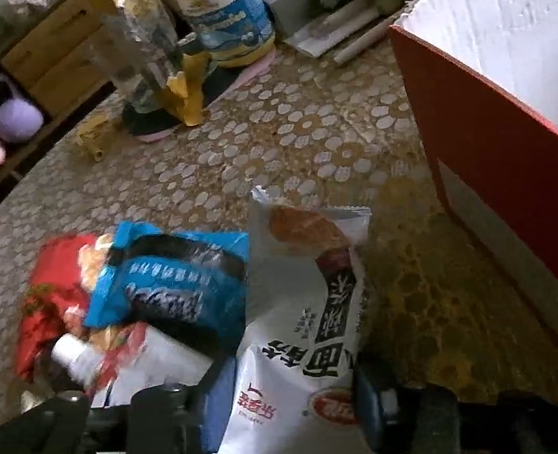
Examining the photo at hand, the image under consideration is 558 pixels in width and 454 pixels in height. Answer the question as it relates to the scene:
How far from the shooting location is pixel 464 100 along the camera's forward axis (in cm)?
12.9

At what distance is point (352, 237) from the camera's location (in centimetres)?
15.9

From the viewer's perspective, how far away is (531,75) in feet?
0.604

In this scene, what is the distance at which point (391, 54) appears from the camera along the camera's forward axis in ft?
1.016

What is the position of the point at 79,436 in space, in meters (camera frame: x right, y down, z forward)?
(-0.036, 0.037, 0.072)

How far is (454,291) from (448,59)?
0.109m

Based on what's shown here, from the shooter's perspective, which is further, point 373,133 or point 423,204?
point 373,133

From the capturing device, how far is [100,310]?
0.230m

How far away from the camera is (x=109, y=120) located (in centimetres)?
44.5

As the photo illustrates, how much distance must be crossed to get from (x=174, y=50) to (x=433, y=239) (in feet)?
0.857

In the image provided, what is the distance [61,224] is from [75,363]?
0.200m

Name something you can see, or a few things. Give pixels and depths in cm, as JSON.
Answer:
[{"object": "red box", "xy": [545, 188], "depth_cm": 11.2}, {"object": "blue bag", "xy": [168, 281], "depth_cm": 22.3}, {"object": "white snack bag", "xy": [304, 330], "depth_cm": 14.5}]

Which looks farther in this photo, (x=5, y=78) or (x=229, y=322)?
(x=5, y=78)

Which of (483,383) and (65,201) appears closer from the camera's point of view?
(483,383)

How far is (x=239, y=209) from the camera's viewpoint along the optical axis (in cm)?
28.5

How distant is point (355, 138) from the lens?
27.6cm

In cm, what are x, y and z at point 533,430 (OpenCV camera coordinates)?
(4.6, 3.6, 6.8)

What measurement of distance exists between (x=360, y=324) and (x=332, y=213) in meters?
0.044
